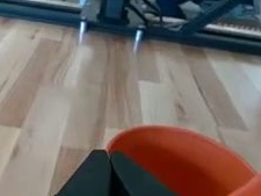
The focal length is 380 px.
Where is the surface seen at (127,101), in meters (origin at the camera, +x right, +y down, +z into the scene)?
(-0.006, 0.005, 0.500)

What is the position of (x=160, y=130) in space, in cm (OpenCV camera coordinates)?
(1.7, 2.0, 23.2)

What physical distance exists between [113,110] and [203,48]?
35.6cm

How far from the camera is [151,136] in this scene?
0.232 metres

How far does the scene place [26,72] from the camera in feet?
1.719

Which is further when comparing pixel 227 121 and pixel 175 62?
pixel 175 62

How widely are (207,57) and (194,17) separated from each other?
9.4cm

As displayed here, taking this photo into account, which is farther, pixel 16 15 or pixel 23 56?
pixel 16 15

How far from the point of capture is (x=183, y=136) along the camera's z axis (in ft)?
0.768

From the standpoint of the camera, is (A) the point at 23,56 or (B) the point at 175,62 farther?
(B) the point at 175,62

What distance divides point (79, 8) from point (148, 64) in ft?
0.826

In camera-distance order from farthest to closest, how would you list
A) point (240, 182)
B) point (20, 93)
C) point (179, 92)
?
point (179, 92) > point (20, 93) > point (240, 182)

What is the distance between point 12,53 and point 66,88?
5.19 inches

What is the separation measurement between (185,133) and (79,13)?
59.8cm

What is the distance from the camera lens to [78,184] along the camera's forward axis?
0.260ft

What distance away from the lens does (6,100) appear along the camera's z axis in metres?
0.444

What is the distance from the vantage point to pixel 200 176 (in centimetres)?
23.3

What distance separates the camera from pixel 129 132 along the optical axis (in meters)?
0.222

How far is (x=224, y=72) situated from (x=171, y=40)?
143 millimetres

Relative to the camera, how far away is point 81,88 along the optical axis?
0.511m

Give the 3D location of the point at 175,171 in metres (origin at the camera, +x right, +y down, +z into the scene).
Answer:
(0.027, 0.046, 0.239)

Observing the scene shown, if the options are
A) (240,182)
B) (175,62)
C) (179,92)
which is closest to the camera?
(240,182)

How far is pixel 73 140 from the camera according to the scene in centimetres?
39.7
